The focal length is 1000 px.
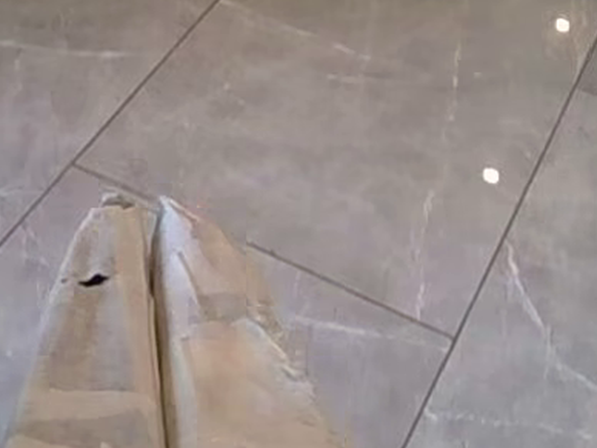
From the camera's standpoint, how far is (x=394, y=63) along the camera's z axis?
1.222 metres

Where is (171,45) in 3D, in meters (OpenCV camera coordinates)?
(-0.151, -0.209, 1.181)

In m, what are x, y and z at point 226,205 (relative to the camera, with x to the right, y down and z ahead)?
(-0.075, -0.018, 1.023)

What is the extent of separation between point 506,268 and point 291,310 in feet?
0.727

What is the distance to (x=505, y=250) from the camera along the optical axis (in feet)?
3.444

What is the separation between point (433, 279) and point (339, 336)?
121 mm

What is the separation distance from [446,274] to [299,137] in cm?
22.0

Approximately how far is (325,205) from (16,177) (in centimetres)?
31.5

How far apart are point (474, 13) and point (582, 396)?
1.790ft

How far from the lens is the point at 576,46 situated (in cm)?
129.7

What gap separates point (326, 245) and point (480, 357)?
175 mm

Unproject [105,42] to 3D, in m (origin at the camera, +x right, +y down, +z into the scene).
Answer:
(-0.226, -0.213, 1.162)

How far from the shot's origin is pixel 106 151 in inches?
41.13

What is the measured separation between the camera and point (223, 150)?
3.527 feet

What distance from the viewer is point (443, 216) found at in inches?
42.04

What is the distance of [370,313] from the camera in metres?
0.963

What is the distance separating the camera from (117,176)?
3.357 feet

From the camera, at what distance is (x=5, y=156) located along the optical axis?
1.012 m
